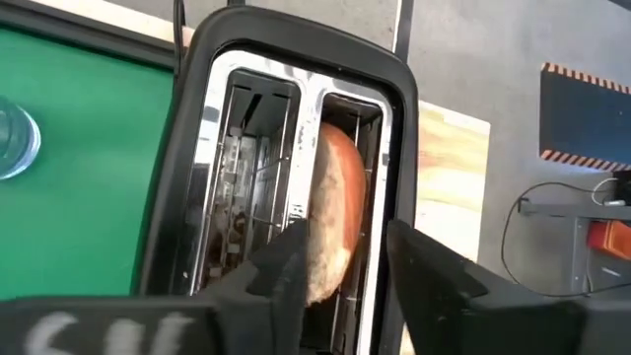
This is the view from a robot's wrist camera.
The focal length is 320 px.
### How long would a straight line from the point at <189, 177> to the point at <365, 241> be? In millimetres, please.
About 86 mm.

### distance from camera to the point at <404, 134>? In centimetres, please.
About 16.6 cm.

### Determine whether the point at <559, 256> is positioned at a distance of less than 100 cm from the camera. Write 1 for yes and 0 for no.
0

